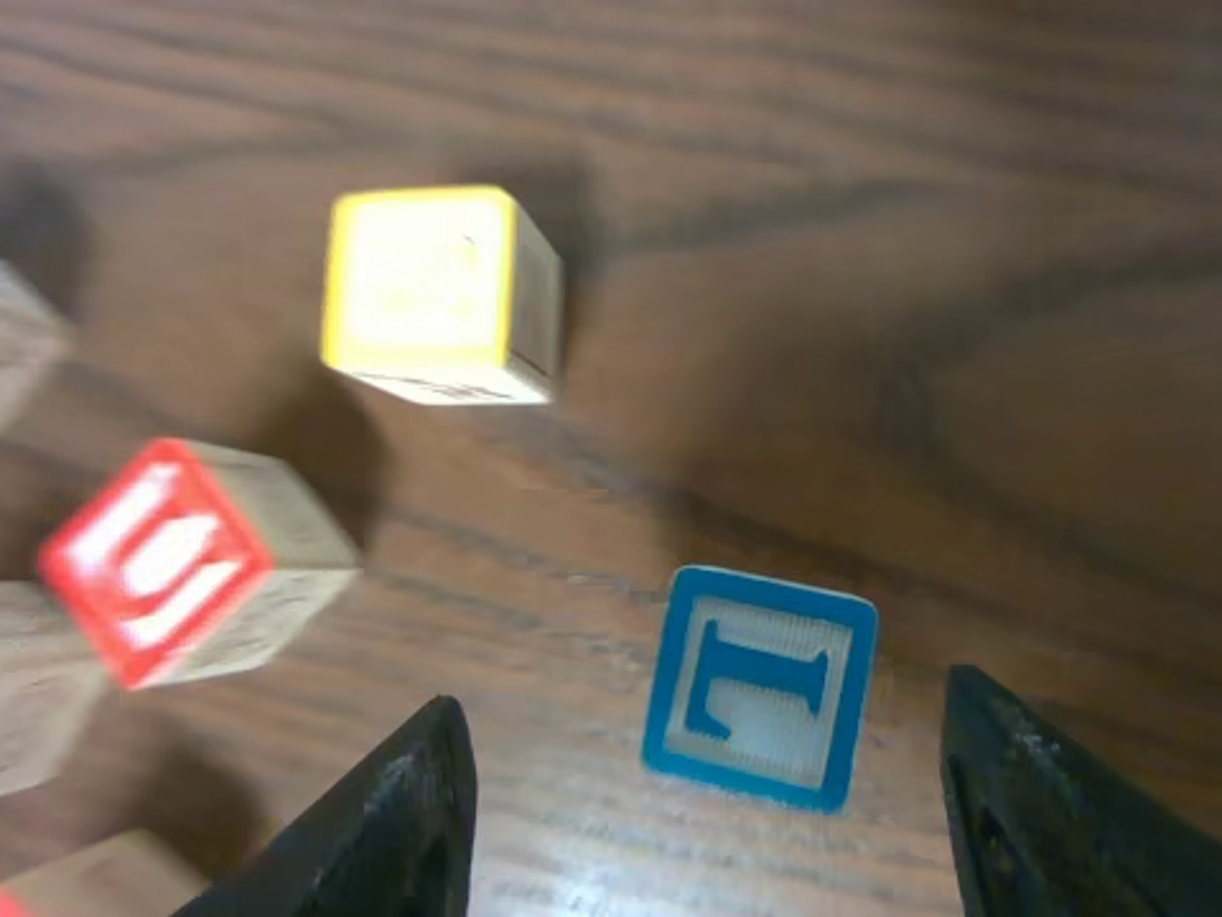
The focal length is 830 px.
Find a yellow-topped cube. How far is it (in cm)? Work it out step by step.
Position in the image: (444, 263)
Opposite edges: (327, 295), (561, 295)
Size in pixels = 561 - 327 = 234 px
Actual size ≈ 4.1 cm
Depth = focal length * actual size / size in pixels = 830 * 4.1 / 234 = 14.5 cm
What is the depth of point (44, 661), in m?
0.15
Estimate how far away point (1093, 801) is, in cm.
6.4
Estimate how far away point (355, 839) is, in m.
0.07
